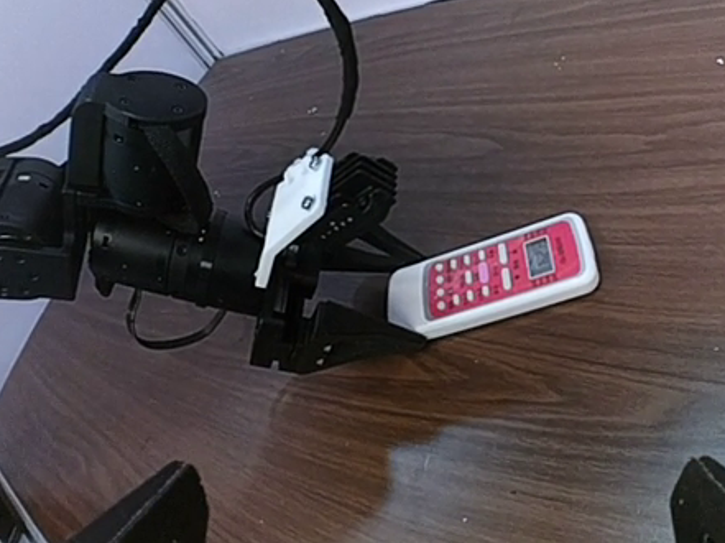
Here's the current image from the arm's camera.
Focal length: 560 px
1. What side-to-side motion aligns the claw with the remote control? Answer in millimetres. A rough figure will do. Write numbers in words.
Fifty-four millimetres right.
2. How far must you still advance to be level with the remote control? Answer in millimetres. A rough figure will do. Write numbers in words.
Two hundred sixteen millimetres.
